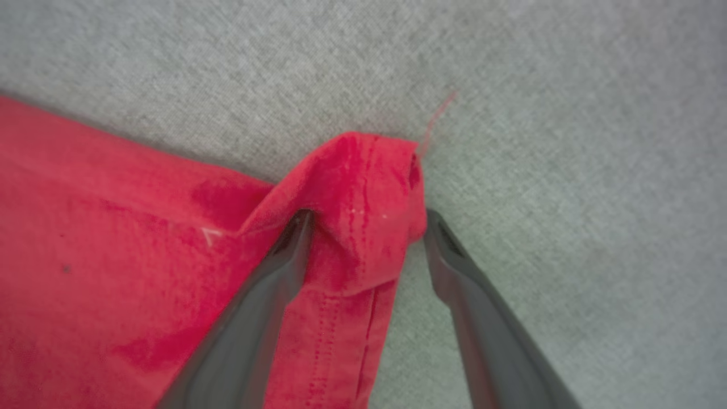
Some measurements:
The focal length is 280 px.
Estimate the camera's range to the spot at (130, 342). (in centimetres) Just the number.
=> 10.0
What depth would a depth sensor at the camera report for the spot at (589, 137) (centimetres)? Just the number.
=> 8.6
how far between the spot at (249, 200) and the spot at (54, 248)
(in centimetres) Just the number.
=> 6.9
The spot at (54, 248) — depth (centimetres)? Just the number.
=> 8.7
